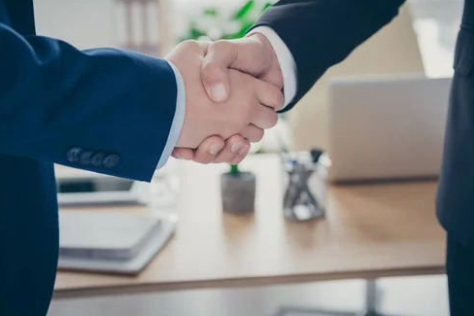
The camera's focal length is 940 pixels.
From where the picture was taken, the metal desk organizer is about 2.04 m away.
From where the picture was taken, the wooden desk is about 1.91 m away.
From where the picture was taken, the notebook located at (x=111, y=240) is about 1.83 m away.
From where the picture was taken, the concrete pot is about 2.05 m away.
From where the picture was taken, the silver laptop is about 2.20 m away.
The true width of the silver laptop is 0.29 m.
